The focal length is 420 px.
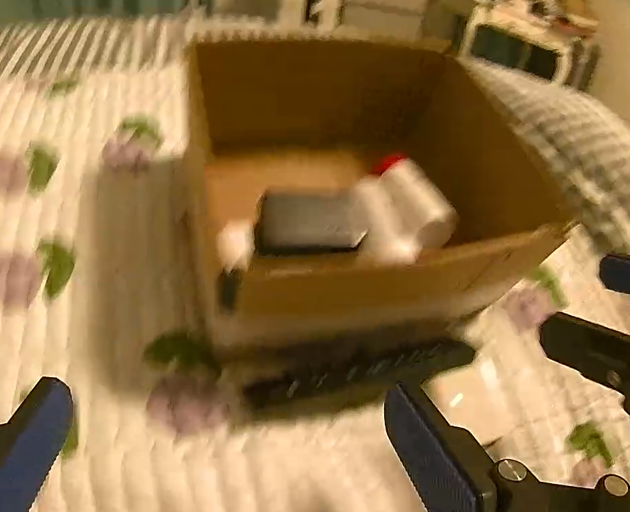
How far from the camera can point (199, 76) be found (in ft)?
0.87

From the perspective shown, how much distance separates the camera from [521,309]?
0.984 feet

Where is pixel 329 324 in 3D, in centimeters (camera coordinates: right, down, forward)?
(0.8, 3.5, 22.0)

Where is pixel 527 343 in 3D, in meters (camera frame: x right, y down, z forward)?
(0.163, 0.062, 0.283)

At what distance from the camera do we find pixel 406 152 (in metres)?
0.38

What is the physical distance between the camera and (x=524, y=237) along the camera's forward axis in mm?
205

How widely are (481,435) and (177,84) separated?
0.39 meters

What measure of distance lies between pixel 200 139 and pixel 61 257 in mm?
129

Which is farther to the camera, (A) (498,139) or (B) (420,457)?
(A) (498,139)

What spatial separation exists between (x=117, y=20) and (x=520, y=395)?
61.8 centimetres

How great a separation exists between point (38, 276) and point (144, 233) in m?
0.08

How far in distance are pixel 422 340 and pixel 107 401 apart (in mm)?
196

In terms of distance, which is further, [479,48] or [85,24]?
[479,48]

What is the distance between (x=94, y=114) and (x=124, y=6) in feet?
6.26

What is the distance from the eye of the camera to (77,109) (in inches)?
12.56

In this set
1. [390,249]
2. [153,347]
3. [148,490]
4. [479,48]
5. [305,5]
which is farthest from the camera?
[479,48]

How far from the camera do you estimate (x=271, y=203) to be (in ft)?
0.87

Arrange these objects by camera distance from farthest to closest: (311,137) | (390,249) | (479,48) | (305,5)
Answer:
(479,48) → (305,5) → (311,137) → (390,249)

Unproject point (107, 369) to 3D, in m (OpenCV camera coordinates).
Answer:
(-0.111, 0.062, 0.203)

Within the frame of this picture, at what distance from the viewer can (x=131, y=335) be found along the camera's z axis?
222 mm

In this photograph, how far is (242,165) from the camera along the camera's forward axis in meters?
0.33

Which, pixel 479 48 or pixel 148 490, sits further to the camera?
pixel 479 48

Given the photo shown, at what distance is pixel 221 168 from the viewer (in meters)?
0.32
